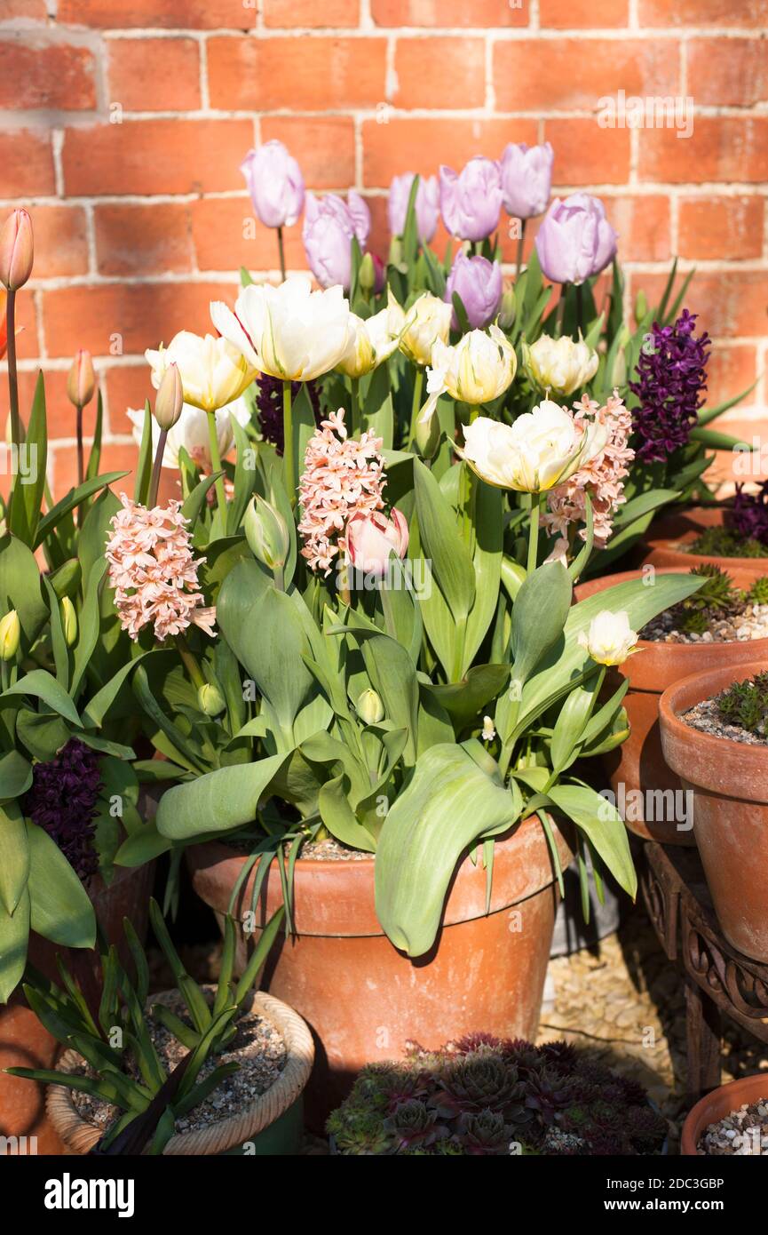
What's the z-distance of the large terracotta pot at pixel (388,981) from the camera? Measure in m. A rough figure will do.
About 1.7 meters

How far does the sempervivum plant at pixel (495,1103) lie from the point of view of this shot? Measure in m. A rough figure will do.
About 1.6 meters

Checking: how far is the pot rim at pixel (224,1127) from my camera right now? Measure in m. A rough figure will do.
About 1.6 meters

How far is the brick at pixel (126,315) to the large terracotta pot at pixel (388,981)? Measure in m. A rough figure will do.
About 0.9 meters

